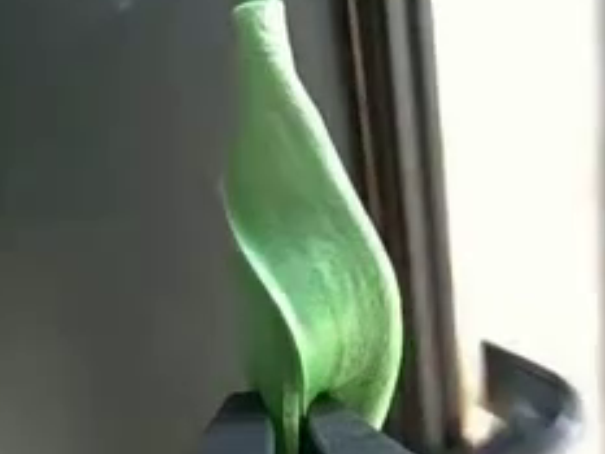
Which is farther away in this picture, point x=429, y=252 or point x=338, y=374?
point x=429, y=252
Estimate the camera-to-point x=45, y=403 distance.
26.4 cm
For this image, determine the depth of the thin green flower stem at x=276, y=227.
9.6 cm
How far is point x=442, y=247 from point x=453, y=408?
6.7 cm
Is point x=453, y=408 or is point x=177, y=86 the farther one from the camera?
point x=453, y=408
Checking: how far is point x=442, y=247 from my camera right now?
32.1 cm
